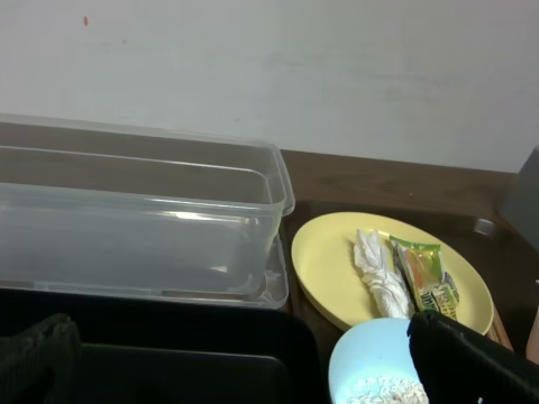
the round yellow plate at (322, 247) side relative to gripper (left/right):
right
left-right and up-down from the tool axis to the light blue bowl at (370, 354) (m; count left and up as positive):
[-0.092, -0.138]
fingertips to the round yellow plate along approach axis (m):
0.255
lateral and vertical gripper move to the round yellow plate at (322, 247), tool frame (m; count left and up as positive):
[-0.085, -0.140]
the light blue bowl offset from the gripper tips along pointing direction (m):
0.114
